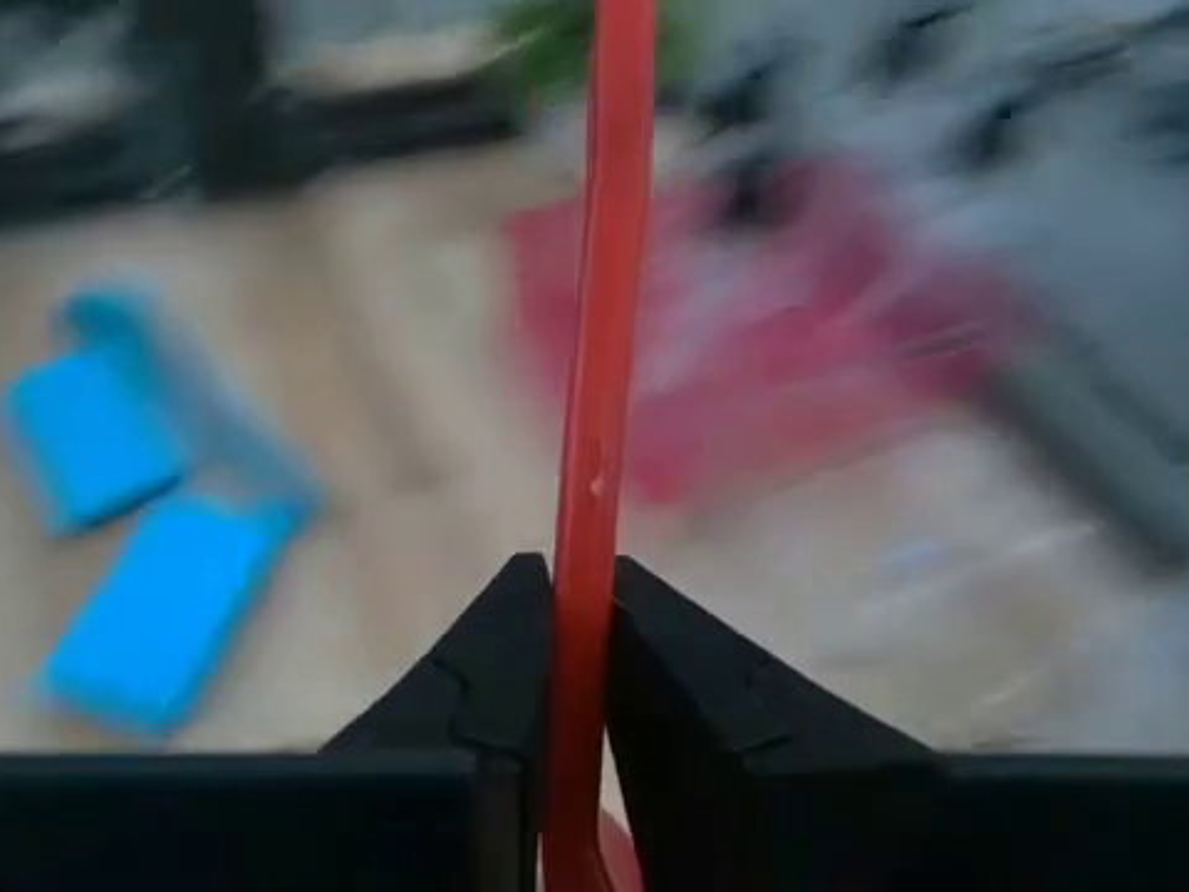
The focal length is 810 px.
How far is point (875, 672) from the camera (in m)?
0.38
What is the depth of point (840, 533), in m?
0.42
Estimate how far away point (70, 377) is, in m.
0.43
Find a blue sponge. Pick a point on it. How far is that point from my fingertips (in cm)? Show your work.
Where the fingertips would meet: at (577, 589), depth ≈ 10.9 cm
Blue sponge: at (135, 657), depth ≈ 34.0 cm
Ahead = object depth − fingertip depth = 34.0 − 10.9 = 23.1 cm
Right of the fingertips ≈ -16.5 cm
Down from the fingertips ≈ 6.9 cm
Distance = √(ahead² + right² + down²) = √(23.1² + (-16.5)² + 6.9²) = 29.2 cm
